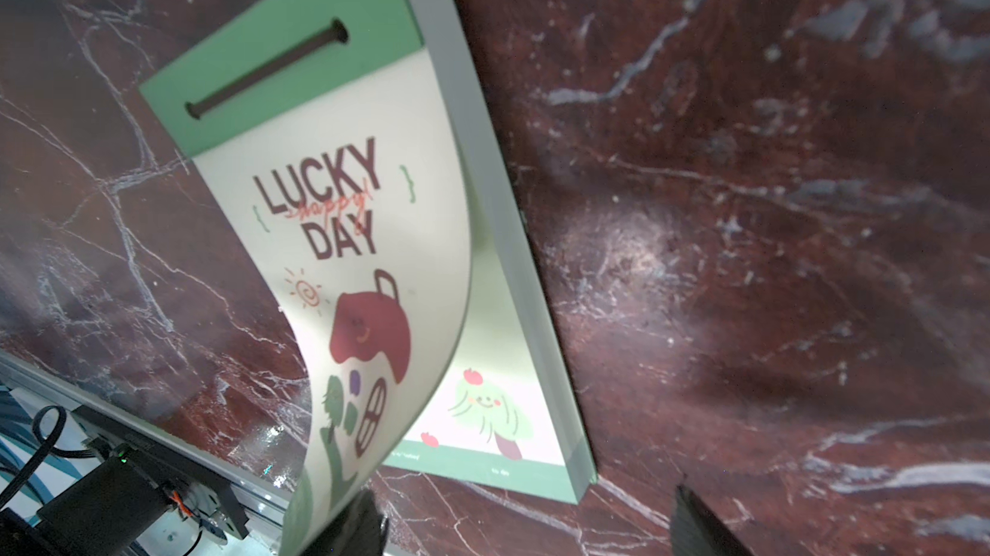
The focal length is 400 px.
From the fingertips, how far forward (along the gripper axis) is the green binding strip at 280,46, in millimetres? 35 millimetres along the approach axis.
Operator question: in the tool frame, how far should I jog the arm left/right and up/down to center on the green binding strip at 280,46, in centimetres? Move the gripper 5.3 centimetres to the left and 9.1 centimetres up.
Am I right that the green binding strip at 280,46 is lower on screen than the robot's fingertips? No.
